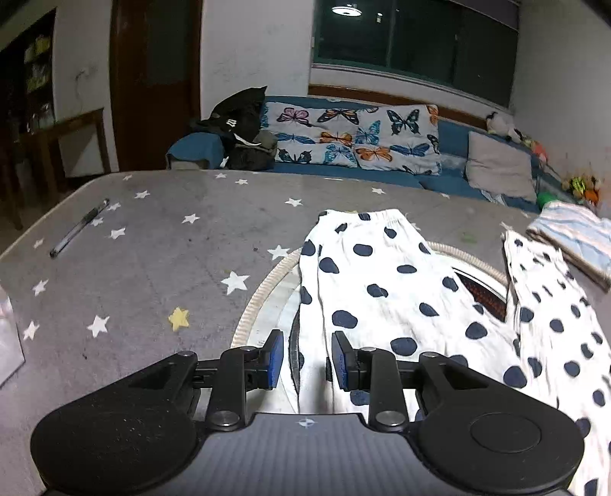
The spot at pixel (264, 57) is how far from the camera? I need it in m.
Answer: 1.48 metres
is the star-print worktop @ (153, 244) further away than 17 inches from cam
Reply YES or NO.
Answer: NO
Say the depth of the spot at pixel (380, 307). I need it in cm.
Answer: 21 centimetres
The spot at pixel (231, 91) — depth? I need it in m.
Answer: 1.62 metres
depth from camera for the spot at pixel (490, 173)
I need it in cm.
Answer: 155 centimetres
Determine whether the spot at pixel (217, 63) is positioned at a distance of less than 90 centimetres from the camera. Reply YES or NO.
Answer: NO
